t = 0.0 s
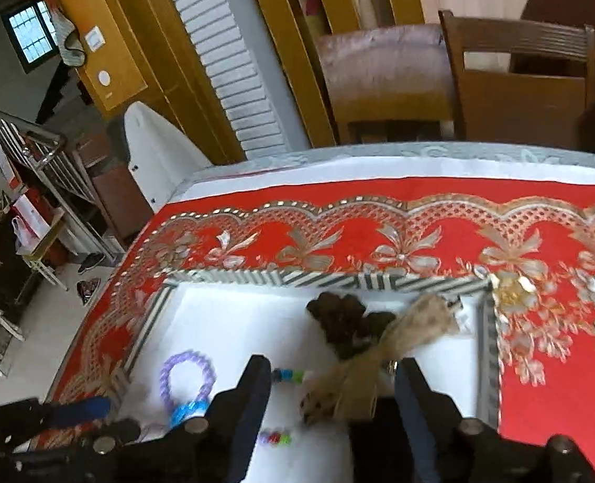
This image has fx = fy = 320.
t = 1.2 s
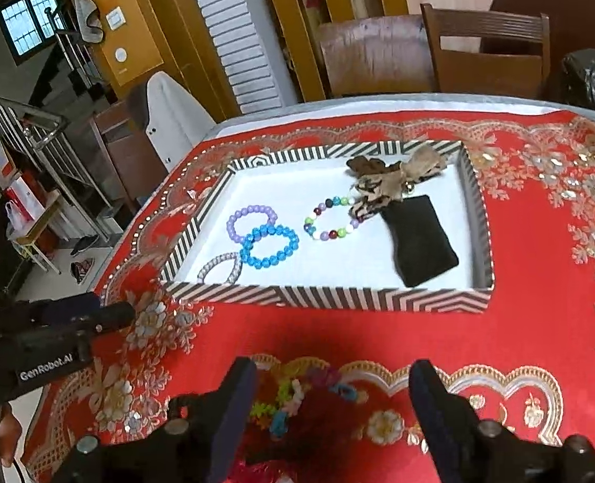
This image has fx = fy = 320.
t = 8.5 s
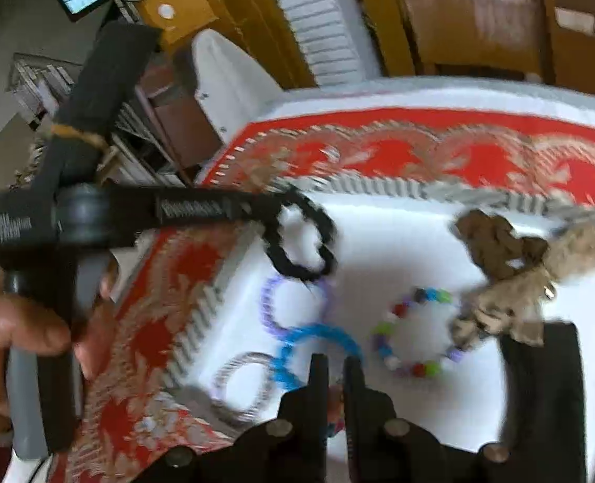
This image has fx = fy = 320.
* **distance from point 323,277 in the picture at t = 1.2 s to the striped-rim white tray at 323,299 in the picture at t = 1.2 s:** 42 mm
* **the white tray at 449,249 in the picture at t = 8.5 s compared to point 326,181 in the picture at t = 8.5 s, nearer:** The white tray at 449,249 in the picture at t = 8.5 s
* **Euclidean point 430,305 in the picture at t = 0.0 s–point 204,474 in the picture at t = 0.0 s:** 191 mm
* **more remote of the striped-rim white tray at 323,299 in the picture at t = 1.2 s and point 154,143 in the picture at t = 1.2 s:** Point 154,143 in the picture at t = 1.2 s
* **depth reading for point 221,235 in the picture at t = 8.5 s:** 367 mm
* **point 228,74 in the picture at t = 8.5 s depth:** 778 mm
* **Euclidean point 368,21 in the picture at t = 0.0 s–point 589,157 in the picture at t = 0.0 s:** 698 mm
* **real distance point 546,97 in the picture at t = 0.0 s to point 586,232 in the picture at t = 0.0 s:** 522 mm
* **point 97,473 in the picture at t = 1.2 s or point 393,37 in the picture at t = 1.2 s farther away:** Point 393,37 in the picture at t = 1.2 s
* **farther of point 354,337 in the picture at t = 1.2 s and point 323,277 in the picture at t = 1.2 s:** Point 323,277 in the picture at t = 1.2 s
